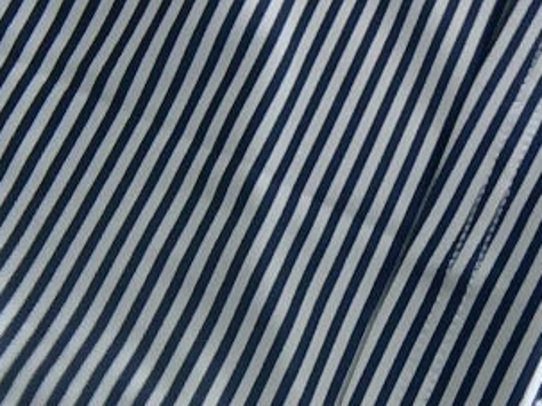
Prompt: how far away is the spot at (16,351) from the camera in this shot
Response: 0.218m

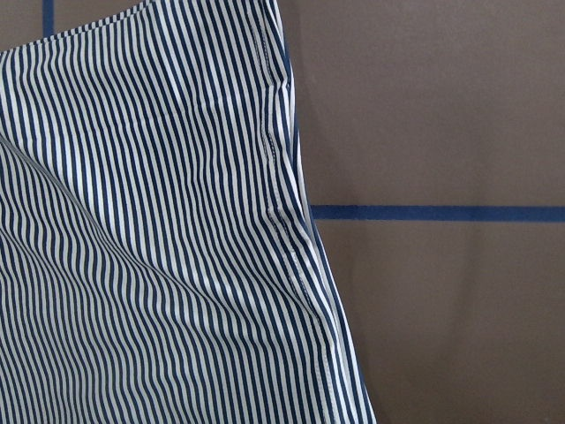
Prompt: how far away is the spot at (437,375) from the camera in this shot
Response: 0.266m

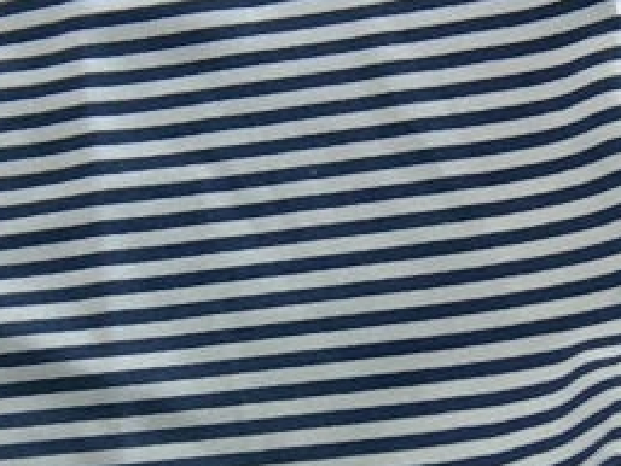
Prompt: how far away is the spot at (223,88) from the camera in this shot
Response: 0.241m

